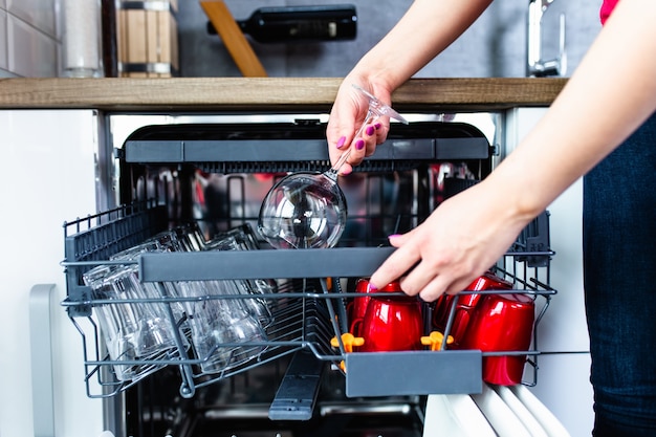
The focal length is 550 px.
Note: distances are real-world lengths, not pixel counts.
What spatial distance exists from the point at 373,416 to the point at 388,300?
63 cm

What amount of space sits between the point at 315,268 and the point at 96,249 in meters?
0.32

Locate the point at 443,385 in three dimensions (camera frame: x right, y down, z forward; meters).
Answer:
(0.12, 0.17, 0.58)

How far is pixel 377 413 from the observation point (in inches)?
47.9

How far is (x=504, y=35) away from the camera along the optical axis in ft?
4.87

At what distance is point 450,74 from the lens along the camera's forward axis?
58.4 inches

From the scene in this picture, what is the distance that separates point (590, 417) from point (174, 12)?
49.9 inches

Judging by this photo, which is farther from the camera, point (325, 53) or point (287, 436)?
point (325, 53)

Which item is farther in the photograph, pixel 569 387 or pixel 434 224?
pixel 569 387

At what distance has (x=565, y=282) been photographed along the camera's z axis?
0.85 m

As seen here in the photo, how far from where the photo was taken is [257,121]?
0.87 meters

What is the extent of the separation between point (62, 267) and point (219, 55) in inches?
32.9

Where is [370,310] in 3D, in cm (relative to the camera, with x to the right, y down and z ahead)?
(5, 11, 68)

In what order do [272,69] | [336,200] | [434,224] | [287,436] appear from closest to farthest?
[434,224], [336,200], [287,436], [272,69]

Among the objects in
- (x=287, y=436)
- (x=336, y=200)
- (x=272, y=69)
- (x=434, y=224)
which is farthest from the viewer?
(x=272, y=69)

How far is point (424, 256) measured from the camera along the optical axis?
0.52 meters

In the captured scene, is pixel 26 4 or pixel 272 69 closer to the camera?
pixel 26 4

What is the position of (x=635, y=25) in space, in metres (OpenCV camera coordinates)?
(0.24, -0.15, 0.44)

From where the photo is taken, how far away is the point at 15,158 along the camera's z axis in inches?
31.9

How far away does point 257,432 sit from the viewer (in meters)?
1.16

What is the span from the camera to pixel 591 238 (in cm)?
74

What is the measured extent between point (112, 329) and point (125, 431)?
9.9 inches

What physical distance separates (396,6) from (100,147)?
943 mm
